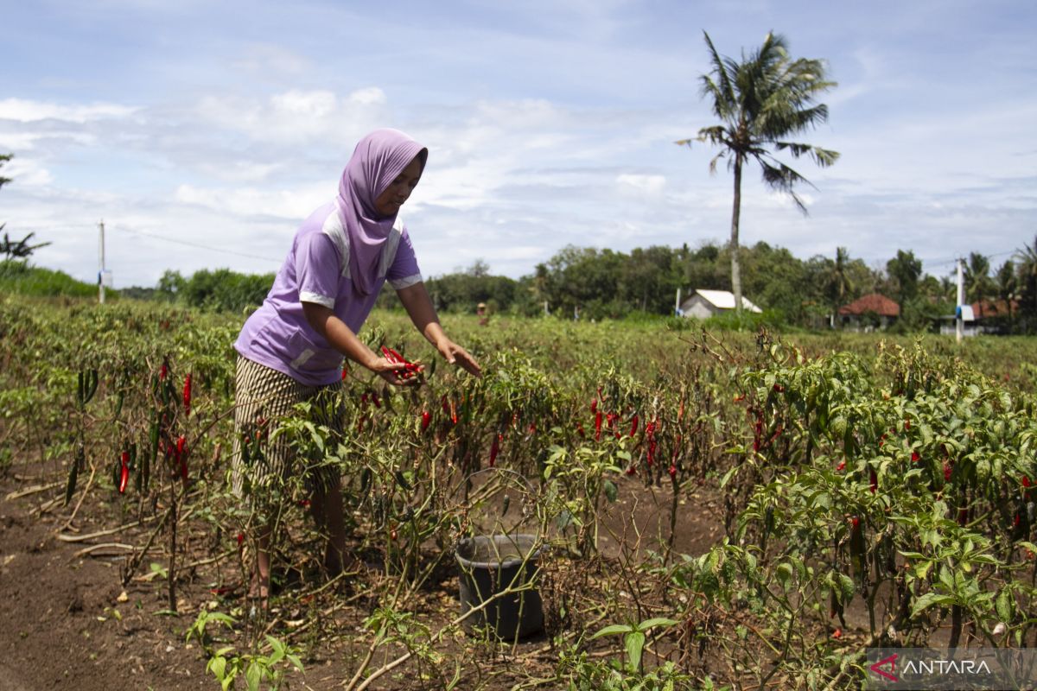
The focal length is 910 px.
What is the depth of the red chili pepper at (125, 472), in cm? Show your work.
Edge pixels: (126, 450), (123, 493)
True size ≈ 15.5 cm
Size in pixels = √((126 − 123)² + (493 − 450)²) = 43 px
Distance from the camera = focal length × true size ÷ size in pixels = 910 × 15.5 ÷ 43 = 328.0 cm
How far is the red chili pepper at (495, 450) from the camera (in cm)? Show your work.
Edge pixels: (499, 434), (491, 467)
True size ≈ 12.9 cm
Size in pixels = √((499 − 491)² + (467 − 434)²) = 34 px
Distance from the camera = focal length × true size ÷ size in pixels = 910 × 12.9 ÷ 34 = 345.3 cm
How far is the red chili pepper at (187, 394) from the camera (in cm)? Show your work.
Edge pixels: (188, 373), (186, 414)
True size ≈ 15.3 cm
Size in pixels = √((188 − 186)² + (414 − 373)²) = 41 px
Distance from the camera = focal length × true size ÷ size in pixels = 910 × 15.3 ÷ 41 = 339.6 cm
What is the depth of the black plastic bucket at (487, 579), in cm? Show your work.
Edge pixels: (503, 535), (503, 641)
True size ≈ 34.2 cm
Size in pixels = 641 − 535 = 106 px
Distance from the camera = focal length × true size ÷ size in pixels = 910 × 34.2 ÷ 106 = 293.6 cm
